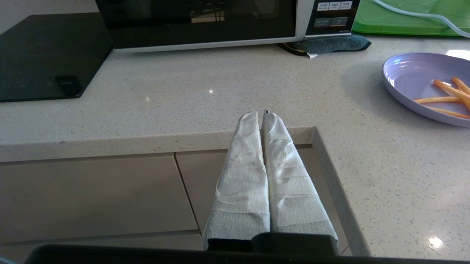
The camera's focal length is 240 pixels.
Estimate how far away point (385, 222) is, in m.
0.239
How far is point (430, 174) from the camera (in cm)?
27.6
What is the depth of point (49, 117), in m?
0.369
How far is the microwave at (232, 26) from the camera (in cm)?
45.9
